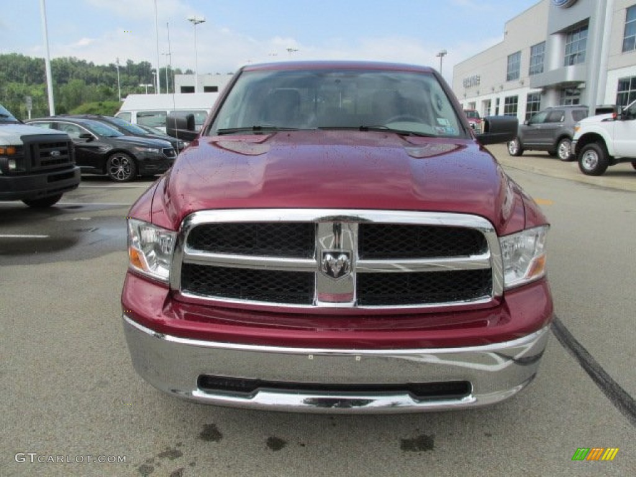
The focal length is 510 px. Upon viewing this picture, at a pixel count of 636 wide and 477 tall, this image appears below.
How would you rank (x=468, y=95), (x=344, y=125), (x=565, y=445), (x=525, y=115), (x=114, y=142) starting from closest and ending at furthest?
(x=565, y=445) → (x=344, y=125) → (x=114, y=142) → (x=525, y=115) → (x=468, y=95)

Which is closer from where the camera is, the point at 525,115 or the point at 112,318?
the point at 112,318

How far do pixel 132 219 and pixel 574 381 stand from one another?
2.52 m

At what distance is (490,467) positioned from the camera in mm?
2189

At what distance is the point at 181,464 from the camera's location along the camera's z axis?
86.7 inches

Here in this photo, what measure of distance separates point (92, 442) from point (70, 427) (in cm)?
19

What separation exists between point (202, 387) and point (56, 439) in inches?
34.9

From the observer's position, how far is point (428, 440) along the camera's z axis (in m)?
2.36

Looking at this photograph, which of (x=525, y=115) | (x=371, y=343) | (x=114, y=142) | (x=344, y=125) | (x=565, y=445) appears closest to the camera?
(x=371, y=343)

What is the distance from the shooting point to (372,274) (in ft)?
6.66

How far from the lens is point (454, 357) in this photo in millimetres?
1914

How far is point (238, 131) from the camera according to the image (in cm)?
321

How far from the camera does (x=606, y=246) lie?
238 inches

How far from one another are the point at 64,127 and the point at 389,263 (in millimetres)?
12374

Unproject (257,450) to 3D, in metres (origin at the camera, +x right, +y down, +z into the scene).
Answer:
(-0.27, 0.95, 2.29)

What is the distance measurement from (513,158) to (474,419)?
18.7 meters

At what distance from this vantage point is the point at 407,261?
6.50 feet

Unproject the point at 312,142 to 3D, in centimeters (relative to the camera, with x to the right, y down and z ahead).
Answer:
(-3, -50, 269)

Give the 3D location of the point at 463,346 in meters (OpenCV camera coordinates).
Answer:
(0.54, 0.41, 1.92)

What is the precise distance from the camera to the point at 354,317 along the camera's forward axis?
6.56ft

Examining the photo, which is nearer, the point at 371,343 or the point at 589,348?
the point at 371,343

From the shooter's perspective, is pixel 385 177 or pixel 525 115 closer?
pixel 385 177

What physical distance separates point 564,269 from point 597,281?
15.2 inches
